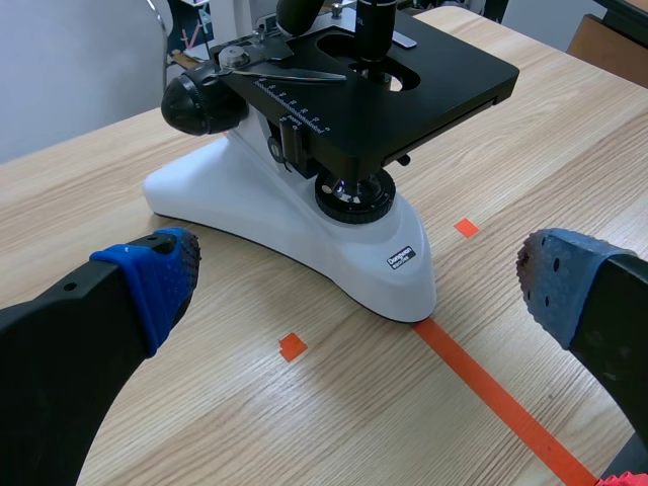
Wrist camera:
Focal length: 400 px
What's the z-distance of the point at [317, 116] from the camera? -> Approximately 8.4 in
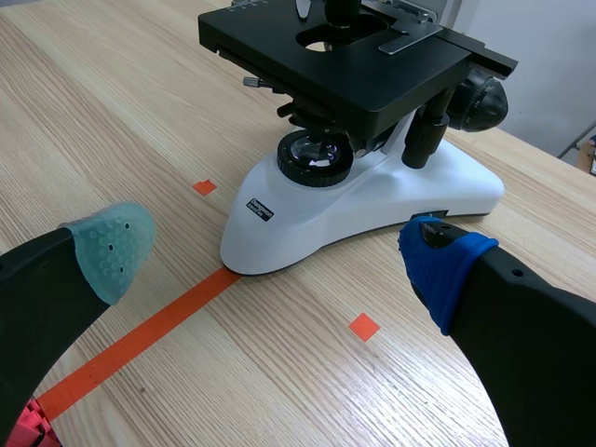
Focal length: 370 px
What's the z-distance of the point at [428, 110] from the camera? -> Approximately 10.8 in
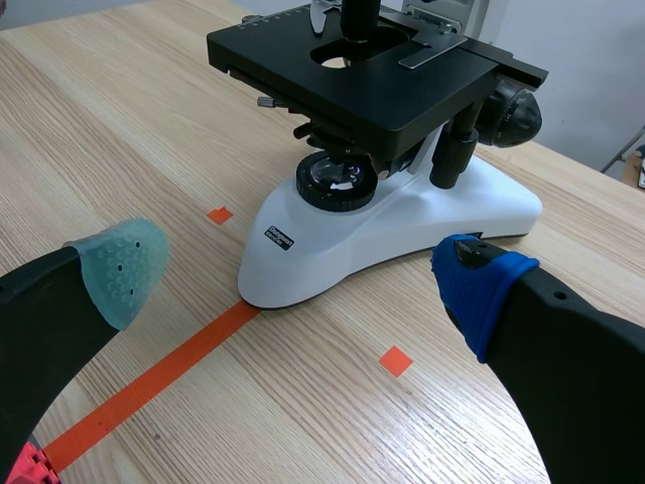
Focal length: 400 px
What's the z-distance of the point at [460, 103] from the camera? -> Approximately 8.8 in
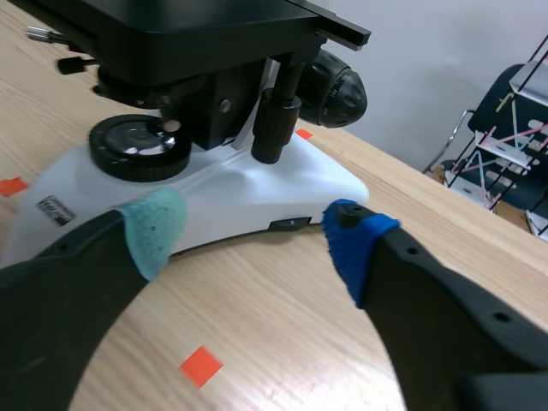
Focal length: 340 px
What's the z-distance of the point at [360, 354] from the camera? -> Approximately 9.8 in
